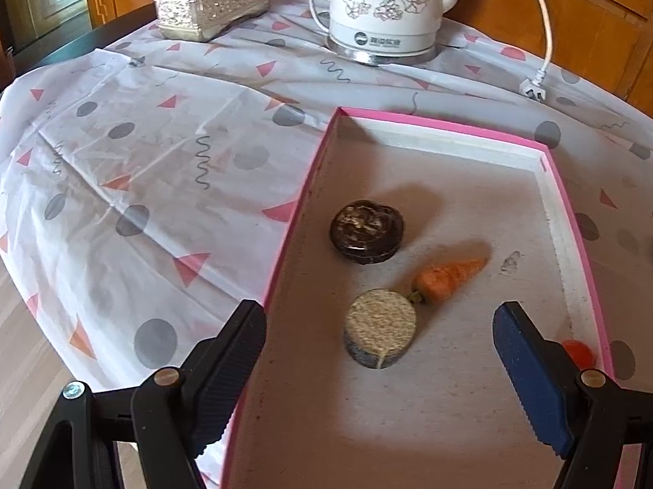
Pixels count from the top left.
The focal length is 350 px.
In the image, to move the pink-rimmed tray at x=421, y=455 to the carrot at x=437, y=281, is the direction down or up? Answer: Up.
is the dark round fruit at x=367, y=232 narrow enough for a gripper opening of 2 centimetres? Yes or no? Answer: No.
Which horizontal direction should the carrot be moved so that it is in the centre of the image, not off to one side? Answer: Left.
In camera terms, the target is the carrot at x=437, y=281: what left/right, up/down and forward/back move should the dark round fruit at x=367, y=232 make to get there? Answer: Right by 3.8 centimetres / down by 2.6 centimetres / back by 1.6 centimetres.
